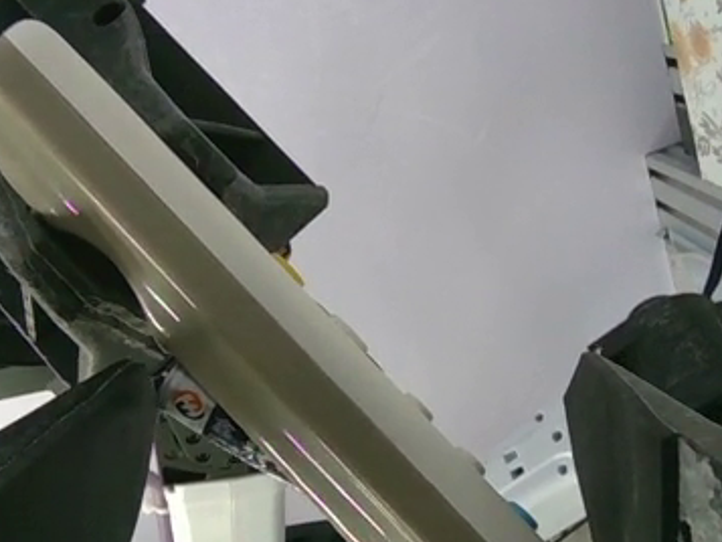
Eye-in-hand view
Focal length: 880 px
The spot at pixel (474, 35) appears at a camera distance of 28 in.
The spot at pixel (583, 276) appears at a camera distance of 31 in.
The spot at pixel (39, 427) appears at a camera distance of 4 in.
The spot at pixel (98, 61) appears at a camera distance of 8 in.
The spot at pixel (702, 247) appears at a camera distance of 27 in.
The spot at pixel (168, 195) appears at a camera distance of 5 in.
